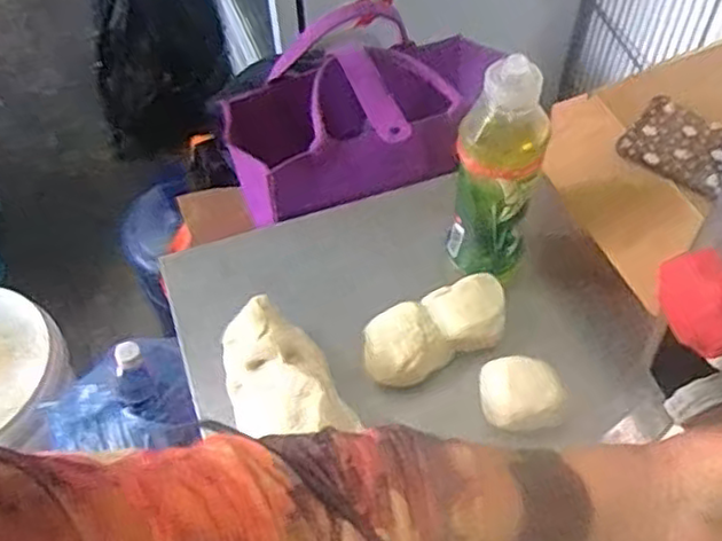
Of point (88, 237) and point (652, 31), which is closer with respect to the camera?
point (652, 31)

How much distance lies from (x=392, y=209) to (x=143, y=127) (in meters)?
1.29

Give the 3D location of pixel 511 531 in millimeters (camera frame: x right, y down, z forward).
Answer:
(70, 122, 354)

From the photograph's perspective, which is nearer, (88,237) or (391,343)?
(391,343)

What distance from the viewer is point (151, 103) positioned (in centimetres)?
180.7

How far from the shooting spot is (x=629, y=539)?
1.245 feet

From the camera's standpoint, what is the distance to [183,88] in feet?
5.81

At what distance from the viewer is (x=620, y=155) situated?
2.188 ft

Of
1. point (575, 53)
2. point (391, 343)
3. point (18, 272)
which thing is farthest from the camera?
point (18, 272)

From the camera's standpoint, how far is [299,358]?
0.60 m

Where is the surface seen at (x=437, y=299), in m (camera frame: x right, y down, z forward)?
(0.065, 0.025, 0.647)

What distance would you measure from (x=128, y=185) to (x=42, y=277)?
0.29 metres

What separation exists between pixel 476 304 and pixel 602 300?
0.386 feet

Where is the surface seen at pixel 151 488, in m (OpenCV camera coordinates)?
(-0.082, 0.085, 0.296)

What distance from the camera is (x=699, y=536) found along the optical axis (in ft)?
1.25

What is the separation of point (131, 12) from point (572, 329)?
4.724 ft

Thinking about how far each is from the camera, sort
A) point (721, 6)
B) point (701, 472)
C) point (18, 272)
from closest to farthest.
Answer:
point (701, 472) → point (721, 6) → point (18, 272)

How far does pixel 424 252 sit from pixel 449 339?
11.7cm

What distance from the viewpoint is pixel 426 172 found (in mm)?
803

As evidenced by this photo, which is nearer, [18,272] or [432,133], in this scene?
[432,133]

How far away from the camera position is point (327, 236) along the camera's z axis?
735mm

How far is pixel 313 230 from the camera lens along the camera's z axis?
0.74 m

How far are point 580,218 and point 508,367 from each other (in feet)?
0.55
